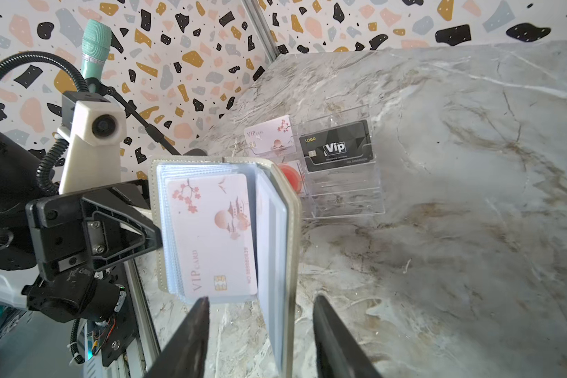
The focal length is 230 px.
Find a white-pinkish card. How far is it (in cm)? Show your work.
Location: (211, 223)
Endpoints: (205, 176), (217, 296)
Span in the image = √((217 − 205)² + (296 − 176)²) = 121 px
Physical span ≈ 8.6 cm
Depth = focal length × physical span / span in the image = 230 × 8.6 / 121 = 16.3 cm
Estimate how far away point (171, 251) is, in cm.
17.1
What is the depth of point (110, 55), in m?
0.600
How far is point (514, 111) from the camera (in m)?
0.312
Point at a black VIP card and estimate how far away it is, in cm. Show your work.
Location: (338, 146)
Endpoints: (304, 156), (370, 139)
Span in the image = √((370 − 304)² + (156 − 139)²) = 68 px
Physical span ≈ 9.2 cm
Depth = focal length × physical span / span in the image = 230 × 9.2 / 68 = 31.1 cm
